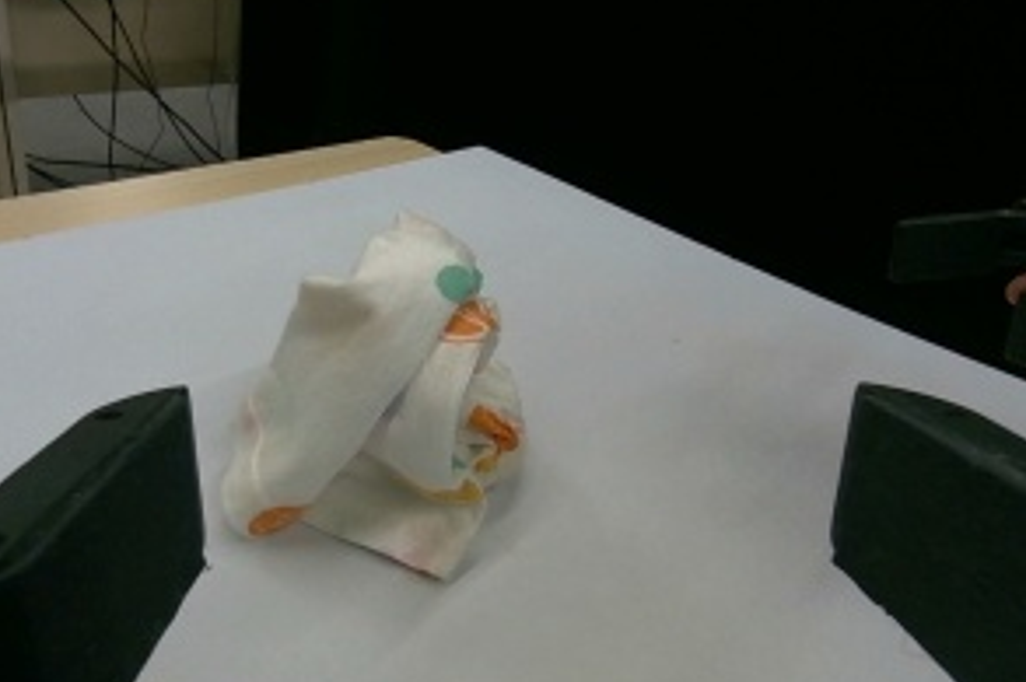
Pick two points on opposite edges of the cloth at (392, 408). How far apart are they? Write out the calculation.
Physical size ≈ 11.4 cm
Endpoints: (334, 533), (468, 249)
Apparent size = √((468 - 334)² + (533 - 249)²) = 314 px
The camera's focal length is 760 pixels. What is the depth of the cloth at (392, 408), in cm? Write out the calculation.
Distance from the camera = focal length · physical size / apparent size = 760 · 11.4 / 314 = 27.6 cm
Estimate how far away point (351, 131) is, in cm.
131.0
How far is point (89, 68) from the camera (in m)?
1.60
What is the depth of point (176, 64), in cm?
169.7
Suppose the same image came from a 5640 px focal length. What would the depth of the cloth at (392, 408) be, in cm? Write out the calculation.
Distance from the camera = focal length · physical size / apparent size = 5640 · 11.4 / 314 = 204.8 cm
